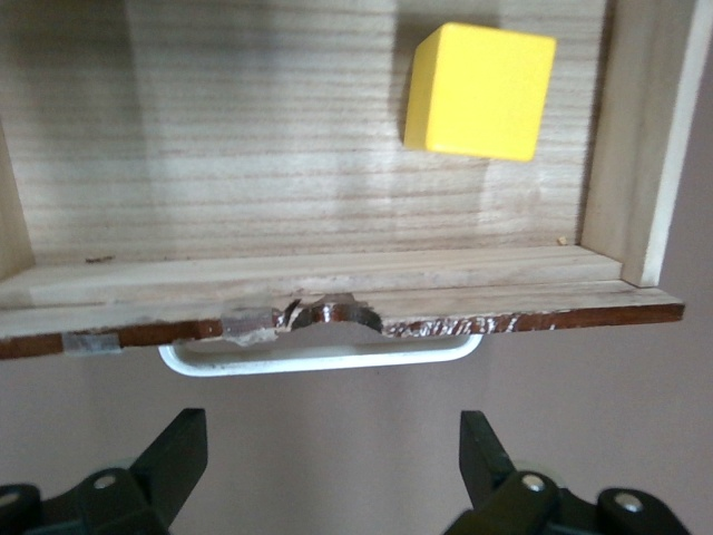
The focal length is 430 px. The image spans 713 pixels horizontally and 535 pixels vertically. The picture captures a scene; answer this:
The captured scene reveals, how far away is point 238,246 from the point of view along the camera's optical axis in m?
0.230

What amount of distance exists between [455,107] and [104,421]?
370 mm

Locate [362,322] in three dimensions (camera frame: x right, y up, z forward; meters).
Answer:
(0.001, -0.022, 0.192)

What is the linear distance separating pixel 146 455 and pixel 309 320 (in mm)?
87

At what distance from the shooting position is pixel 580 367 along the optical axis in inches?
16.02

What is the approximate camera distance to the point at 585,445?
428mm

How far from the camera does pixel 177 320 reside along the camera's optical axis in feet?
0.561

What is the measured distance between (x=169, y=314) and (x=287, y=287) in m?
0.052

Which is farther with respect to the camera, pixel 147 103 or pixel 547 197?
pixel 547 197

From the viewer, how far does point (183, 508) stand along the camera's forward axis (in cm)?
38.7

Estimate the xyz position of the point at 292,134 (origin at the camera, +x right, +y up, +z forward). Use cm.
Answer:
(-3.4, 7.0, 21.8)

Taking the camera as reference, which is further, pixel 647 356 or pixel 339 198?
pixel 647 356

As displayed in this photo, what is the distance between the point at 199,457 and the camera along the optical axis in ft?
0.487

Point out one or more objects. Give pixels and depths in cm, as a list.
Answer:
- yellow block (479, 91): 17.6 cm
- open drawer (335, 290): 20.4 cm

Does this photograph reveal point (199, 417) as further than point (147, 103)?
No

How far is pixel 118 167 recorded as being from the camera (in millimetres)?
213

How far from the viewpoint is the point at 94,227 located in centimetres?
21.9
